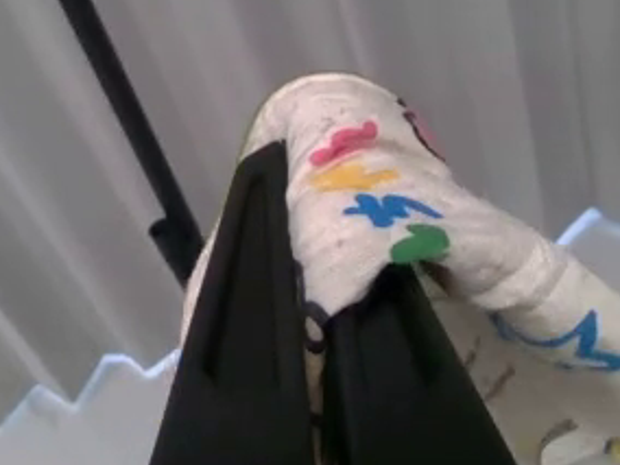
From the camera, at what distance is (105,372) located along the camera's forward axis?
1525 millimetres

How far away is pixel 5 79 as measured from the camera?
3.563ft

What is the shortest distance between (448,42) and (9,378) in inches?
44.08

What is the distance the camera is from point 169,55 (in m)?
1.110

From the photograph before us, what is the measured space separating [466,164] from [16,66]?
0.812 metres

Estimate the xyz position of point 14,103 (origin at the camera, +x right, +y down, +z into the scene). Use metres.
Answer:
(-0.490, -0.213, 1.114)

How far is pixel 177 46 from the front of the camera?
110.3 centimetres

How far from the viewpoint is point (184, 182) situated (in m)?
1.254

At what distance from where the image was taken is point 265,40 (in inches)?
43.78

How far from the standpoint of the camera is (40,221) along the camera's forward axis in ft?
4.160

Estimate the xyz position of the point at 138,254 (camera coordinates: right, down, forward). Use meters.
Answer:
(-0.336, 0.043, 1.363)

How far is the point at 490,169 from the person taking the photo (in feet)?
4.427

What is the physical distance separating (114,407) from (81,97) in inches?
26.67

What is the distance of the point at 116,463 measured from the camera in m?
1.362

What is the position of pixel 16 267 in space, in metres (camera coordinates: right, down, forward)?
(-0.568, 0.069, 1.320)

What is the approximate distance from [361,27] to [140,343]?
81.7 centimetres
